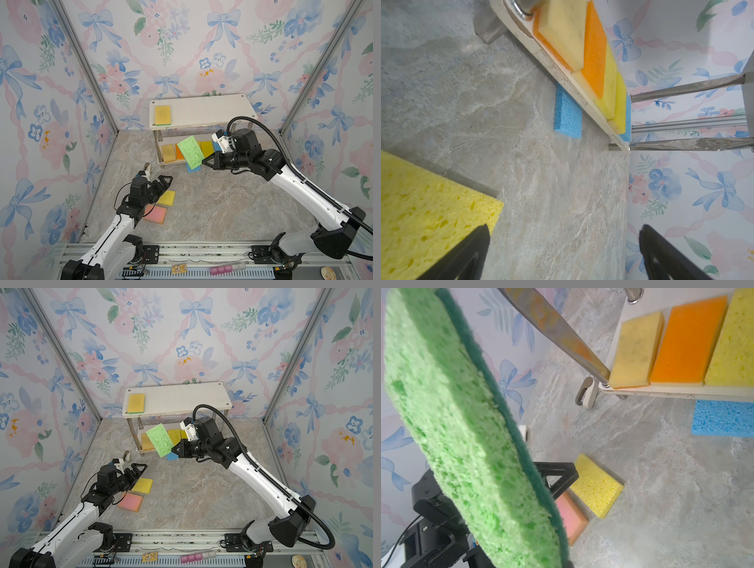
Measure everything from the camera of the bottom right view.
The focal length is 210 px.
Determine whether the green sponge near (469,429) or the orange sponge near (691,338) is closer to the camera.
green sponge
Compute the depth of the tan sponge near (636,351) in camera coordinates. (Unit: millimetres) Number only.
352
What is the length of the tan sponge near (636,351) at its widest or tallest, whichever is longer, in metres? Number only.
0.119
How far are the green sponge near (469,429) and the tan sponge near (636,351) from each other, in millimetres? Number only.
360
